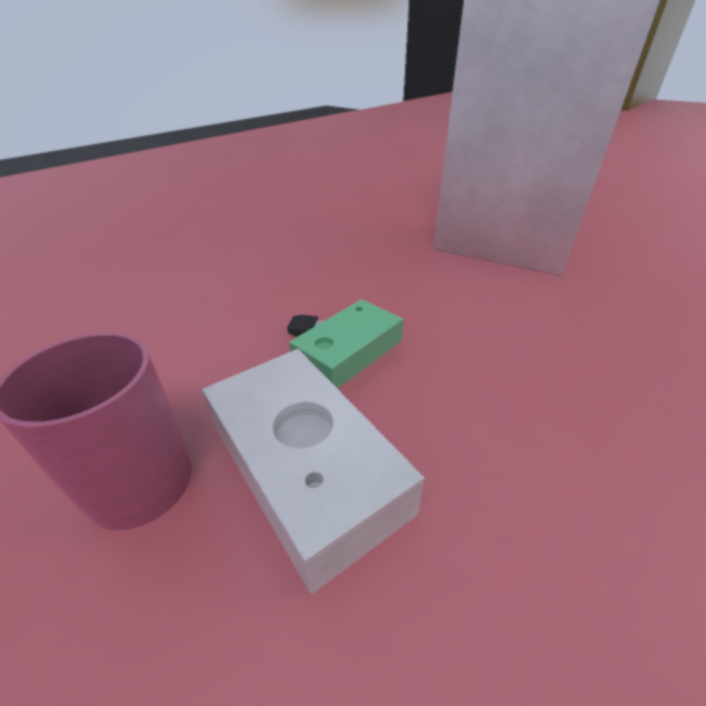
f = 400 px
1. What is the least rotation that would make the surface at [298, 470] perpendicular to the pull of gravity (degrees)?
0
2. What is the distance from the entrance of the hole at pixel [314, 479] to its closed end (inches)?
0.3
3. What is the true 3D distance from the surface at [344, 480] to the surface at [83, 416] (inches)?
3.7
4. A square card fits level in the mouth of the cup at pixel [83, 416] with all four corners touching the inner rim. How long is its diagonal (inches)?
1.8
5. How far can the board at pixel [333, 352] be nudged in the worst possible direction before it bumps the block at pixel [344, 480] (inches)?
0.3
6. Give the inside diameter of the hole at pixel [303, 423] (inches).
1.1
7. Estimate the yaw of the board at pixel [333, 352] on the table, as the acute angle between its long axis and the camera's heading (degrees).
43
